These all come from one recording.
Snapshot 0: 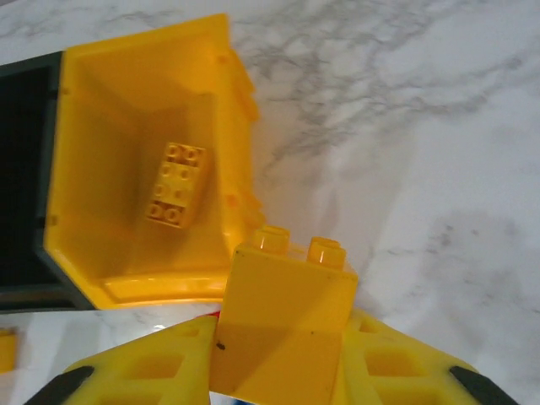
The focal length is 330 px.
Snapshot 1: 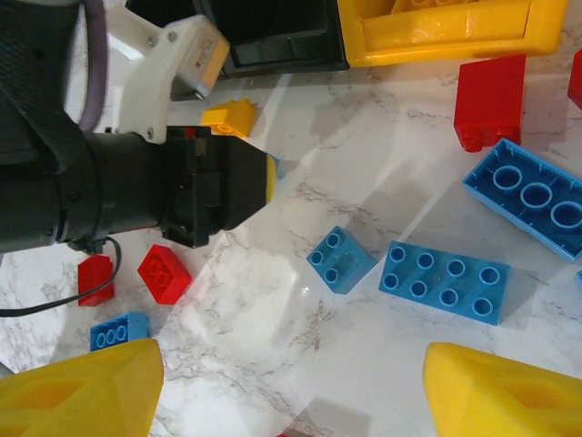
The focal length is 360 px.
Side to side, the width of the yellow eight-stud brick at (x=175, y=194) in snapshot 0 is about 4 centimeters.
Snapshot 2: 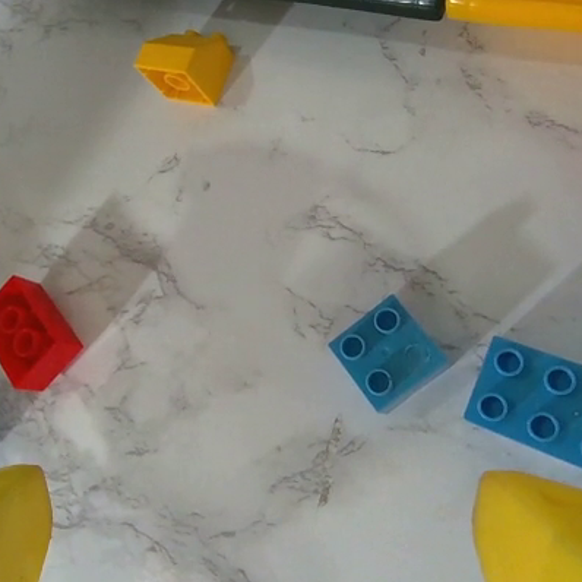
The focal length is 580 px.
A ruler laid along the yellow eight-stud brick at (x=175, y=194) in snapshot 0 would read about 6 centimeters.
